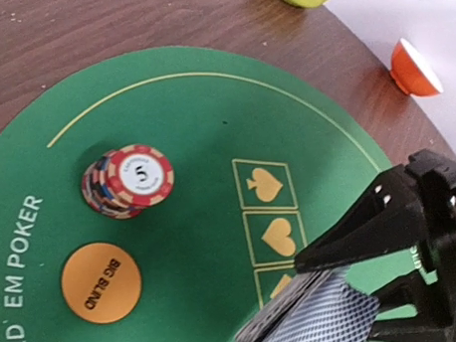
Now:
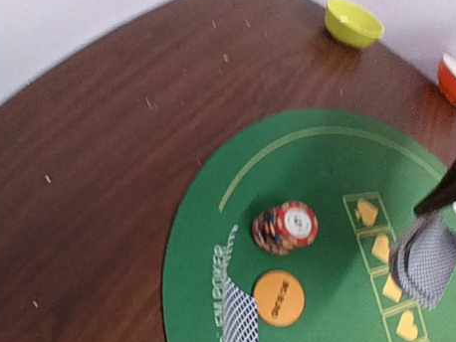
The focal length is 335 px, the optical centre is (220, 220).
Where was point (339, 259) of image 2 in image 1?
[208, 241]
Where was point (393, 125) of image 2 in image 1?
[325, 93]
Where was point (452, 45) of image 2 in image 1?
[413, 32]
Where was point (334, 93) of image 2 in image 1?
[255, 42]
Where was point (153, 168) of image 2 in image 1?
out of view
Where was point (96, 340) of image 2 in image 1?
out of view
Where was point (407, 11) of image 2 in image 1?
out of view
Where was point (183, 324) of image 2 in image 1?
out of view
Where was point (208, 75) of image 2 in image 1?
out of view
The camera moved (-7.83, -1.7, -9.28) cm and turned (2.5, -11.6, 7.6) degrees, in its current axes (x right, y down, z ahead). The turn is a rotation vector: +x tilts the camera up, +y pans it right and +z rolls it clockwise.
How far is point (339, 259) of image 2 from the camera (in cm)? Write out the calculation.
In image 1: (208, 241)
Lens distortion: too large to triangulate
Depth ≈ 32.4 cm
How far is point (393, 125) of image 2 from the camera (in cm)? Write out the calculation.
In image 1: (325, 93)
Lens distortion: too large to triangulate
Depth ≈ 44.0 cm
